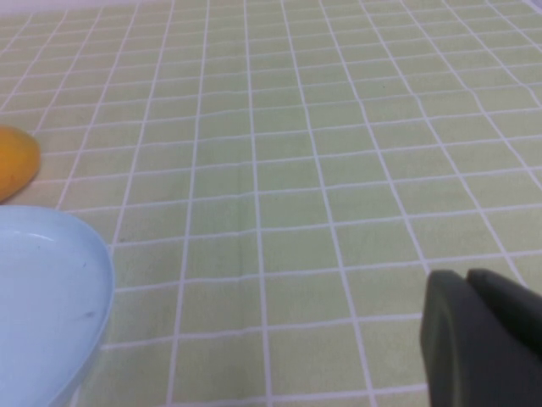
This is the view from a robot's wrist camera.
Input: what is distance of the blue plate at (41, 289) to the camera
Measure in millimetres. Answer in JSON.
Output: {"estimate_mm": 316}
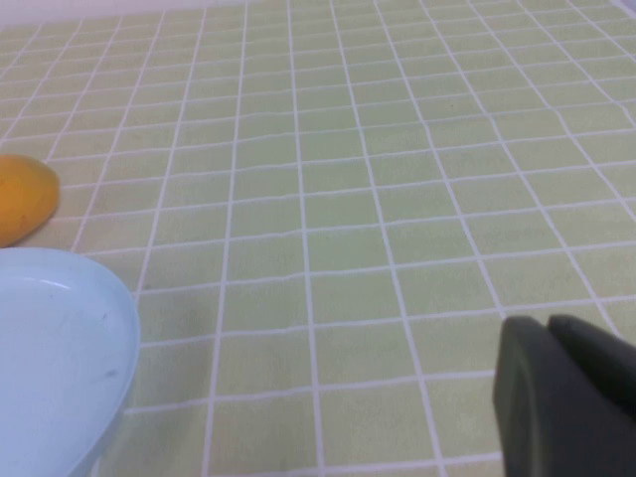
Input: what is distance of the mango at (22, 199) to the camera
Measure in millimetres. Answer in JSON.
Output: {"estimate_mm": 382}
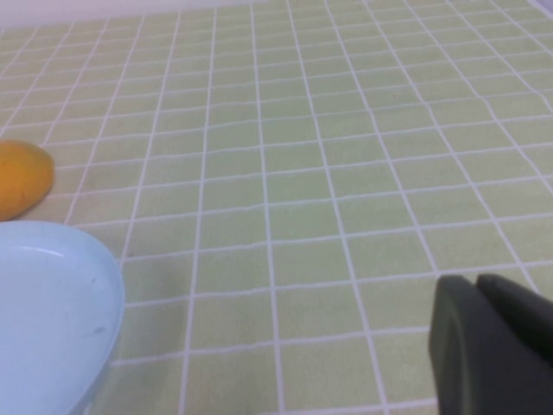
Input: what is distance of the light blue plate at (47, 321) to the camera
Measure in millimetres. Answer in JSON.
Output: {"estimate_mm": 311}
